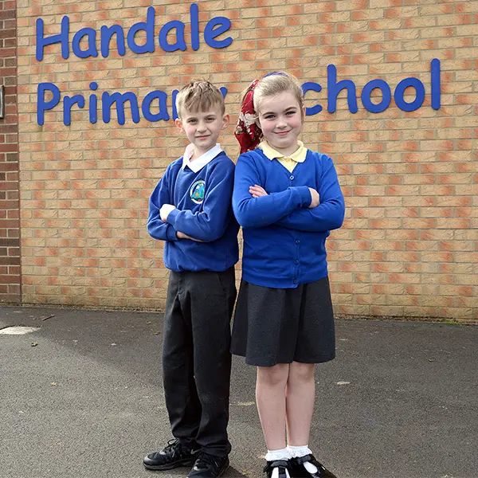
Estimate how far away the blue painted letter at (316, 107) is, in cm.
621.9
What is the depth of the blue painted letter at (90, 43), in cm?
672.7
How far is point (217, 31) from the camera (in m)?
6.39
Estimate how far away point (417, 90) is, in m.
6.00
